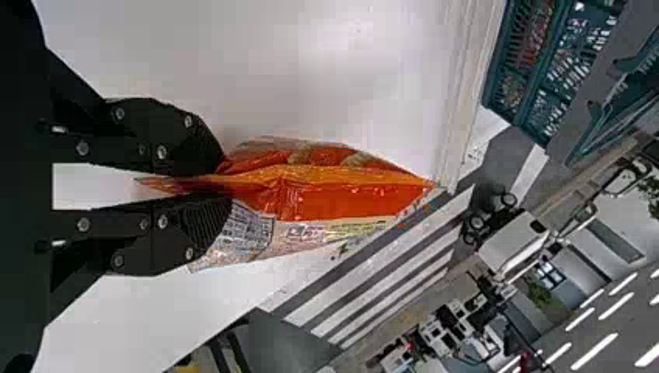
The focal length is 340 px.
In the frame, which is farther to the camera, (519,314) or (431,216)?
(519,314)

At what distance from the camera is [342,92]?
14.16 inches

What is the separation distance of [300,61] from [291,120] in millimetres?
64

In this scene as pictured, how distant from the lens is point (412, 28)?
1.155 feet

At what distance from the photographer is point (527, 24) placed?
39.7cm

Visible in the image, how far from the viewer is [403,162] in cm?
54.7

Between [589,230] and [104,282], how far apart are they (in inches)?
586.51

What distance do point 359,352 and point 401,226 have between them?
4.176 m

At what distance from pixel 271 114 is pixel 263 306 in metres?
2.522

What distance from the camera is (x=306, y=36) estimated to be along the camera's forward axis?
0.947 feet

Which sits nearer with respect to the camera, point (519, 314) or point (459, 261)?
point (459, 261)

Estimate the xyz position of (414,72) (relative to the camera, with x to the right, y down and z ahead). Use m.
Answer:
(0.095, -0.135, 0.402)

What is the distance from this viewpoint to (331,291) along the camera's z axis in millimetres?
3222

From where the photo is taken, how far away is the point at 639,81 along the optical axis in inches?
19.50

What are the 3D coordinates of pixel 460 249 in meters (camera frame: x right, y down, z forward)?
(1.959, 1.003, 5.237)

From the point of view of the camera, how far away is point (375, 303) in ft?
15.155

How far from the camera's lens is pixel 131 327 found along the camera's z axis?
1.457ft

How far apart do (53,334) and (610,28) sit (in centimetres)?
65.4

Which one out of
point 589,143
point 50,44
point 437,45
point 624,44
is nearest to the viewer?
point 50,44

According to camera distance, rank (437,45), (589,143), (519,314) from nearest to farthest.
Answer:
(437,45) → (589,143) → (519,314)

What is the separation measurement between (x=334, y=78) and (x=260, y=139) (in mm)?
97

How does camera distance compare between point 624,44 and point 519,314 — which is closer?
point 624,44

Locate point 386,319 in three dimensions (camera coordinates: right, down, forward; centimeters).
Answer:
(90.7, 237.2, 593.8)
